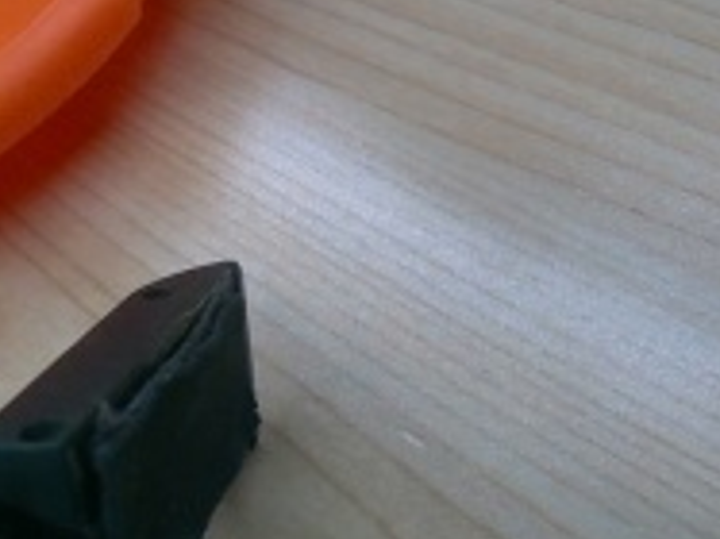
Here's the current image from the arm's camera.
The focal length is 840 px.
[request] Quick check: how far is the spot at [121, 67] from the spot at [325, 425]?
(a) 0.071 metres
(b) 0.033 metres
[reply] a
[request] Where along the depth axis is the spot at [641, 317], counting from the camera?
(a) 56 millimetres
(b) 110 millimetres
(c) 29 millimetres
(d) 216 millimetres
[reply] b
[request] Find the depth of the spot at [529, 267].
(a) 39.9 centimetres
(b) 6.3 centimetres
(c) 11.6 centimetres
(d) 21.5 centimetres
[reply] c
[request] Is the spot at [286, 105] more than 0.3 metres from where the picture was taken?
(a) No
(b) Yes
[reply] a
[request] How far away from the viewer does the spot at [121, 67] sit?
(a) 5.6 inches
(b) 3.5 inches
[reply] a
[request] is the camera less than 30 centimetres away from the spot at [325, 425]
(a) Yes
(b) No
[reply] a
